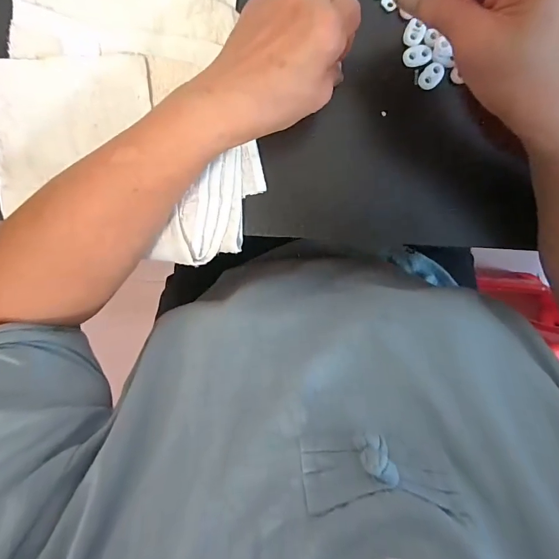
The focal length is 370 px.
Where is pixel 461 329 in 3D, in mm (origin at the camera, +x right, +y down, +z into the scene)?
(127, 32, 271)

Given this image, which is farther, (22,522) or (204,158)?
(204,158)

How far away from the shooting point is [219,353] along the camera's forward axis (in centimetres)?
25.8

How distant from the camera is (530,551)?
174 mm

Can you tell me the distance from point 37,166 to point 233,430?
0.782ft

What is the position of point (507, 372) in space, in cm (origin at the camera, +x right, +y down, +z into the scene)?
(14.2, 5.5, 24.6)

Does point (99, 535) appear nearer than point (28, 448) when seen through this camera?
Yes

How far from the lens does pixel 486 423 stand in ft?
0.702

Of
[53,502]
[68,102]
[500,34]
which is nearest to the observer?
[500,34]

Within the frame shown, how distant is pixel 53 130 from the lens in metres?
0.269

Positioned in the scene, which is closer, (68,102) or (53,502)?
(53,502)

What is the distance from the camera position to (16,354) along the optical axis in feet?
0.779

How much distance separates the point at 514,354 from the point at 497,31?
0.660 feet

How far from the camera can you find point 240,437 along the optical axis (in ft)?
0.685

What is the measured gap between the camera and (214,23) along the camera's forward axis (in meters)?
0.260

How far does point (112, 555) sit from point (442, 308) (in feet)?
0.816

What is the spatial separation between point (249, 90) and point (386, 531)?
22.6 cm

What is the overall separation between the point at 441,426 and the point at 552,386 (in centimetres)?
9.2

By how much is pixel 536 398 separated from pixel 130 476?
9.07 inches

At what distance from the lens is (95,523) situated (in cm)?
18.4

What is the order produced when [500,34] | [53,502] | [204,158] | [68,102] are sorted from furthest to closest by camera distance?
[68,102] > [204,158] > [53,502] > [500,34]

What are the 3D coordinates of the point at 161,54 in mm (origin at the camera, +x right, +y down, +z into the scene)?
(-91, -174, 266)

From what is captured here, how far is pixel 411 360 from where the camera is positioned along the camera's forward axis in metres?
0.238
